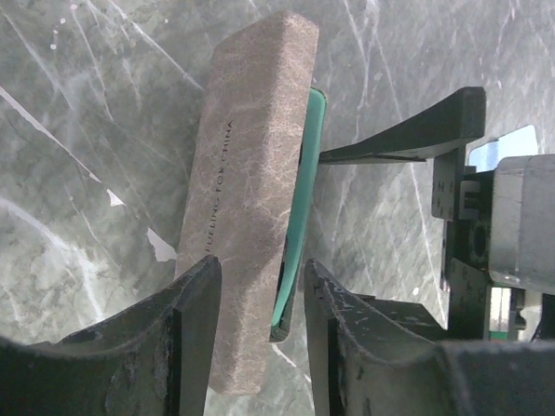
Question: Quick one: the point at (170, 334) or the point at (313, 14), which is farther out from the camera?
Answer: point at (313, 14)

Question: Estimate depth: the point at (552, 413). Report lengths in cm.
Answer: 3.0

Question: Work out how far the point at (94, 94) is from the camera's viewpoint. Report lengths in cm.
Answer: 19.8

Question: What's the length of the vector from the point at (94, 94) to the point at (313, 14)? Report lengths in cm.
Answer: 15.3

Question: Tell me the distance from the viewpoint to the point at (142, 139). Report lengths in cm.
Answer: 21.3

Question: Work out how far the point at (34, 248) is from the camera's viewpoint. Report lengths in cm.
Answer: 18.8

